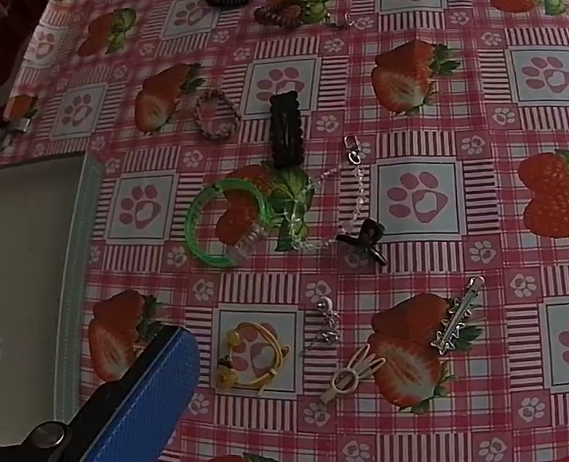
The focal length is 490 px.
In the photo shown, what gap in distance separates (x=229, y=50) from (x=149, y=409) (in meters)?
0.45

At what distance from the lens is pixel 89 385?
0.40 m

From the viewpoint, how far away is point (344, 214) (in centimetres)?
38.9

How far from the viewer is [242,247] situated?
39.7 centimetres

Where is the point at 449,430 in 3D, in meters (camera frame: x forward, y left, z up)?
(0.310, -0.110, -0.145)

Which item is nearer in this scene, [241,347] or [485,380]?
[485,380]

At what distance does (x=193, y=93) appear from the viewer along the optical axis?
0.48m

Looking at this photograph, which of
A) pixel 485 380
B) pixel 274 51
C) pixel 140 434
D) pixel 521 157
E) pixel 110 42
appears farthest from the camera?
pixel 110 42

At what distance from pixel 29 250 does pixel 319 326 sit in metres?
0.32

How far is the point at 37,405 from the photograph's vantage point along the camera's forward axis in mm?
403

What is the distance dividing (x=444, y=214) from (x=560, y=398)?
0.554ft

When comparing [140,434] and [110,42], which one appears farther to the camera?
[110,42]

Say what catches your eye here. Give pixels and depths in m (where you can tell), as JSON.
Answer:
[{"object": "silver barrette", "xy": [457, 314], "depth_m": 0.333}, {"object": "green bangle", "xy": [222, 225]}, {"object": "black hair comb", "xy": [287, 128], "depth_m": 0.425}, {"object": "yellow cord bracelet", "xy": [252, 355]}]

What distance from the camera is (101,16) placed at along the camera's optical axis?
1.915 feet

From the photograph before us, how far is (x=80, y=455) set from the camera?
0.08 m

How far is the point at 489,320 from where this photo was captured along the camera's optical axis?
0.33 meters

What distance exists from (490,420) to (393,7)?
398mm

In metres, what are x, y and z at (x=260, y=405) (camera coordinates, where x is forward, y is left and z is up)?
(0.357, 0.023, -0.133)
